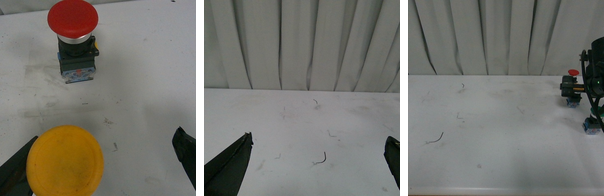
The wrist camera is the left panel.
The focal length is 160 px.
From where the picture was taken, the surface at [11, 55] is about 19.3 centimetres away.
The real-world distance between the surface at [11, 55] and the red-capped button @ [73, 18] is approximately 11.4 centimetres.
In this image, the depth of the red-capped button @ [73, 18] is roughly 12.1 centimetres.
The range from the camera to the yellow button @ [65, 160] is 7.3 centimetres.
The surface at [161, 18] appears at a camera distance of 23.5 centimetres.
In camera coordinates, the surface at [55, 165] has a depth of 7.2 centimetres.
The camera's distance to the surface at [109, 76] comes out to 19.0 centimetres.
